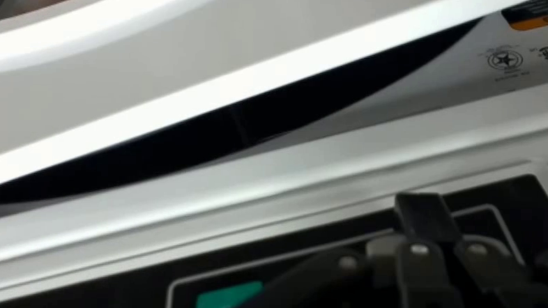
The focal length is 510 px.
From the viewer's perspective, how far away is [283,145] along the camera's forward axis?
25.5cm

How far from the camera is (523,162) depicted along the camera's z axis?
0.627 ft

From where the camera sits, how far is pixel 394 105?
0.850 ft

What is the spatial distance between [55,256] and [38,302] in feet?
0.07

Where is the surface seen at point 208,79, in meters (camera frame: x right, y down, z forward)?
(-0.026, -0.030, 0.212)

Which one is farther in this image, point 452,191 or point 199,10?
point 199,10

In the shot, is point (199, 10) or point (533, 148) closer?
point (533, 148)

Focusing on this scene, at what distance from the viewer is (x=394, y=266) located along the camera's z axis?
0.12 m

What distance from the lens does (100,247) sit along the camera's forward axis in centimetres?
21.4

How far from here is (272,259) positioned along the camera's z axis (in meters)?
0.19

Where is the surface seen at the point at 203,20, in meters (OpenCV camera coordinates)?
(-0.034, -0.065, 0.258)

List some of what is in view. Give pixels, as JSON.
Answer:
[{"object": "green button", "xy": [228, 301]}]

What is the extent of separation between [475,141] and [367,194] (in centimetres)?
5.1

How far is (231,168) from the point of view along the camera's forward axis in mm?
223

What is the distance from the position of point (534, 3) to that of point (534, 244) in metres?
0.19

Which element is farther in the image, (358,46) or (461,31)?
(461,31)

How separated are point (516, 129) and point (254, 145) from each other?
0.12m

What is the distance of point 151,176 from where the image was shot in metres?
0.26
